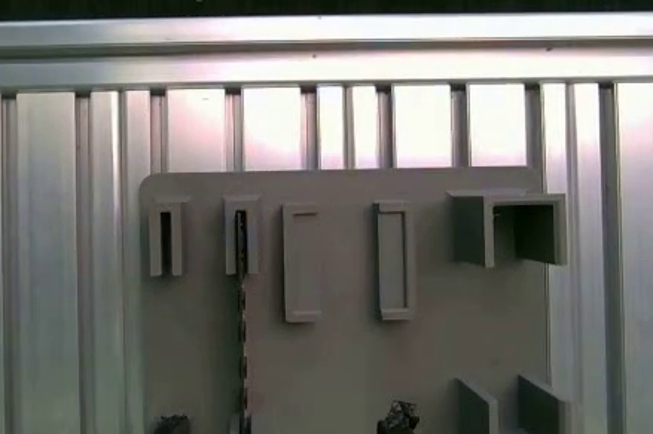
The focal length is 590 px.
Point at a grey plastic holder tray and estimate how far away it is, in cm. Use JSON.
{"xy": [397, 289], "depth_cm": 29.3}
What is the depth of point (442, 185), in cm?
30.3
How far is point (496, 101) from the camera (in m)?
0.311
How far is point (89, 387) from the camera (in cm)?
30.7
